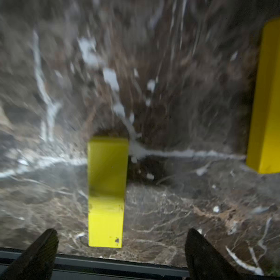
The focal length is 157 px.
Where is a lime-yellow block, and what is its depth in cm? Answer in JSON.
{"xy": [107, 191], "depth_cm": 11.9}
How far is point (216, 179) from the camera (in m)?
0.13
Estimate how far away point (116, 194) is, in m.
0.12
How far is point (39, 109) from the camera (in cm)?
11.6
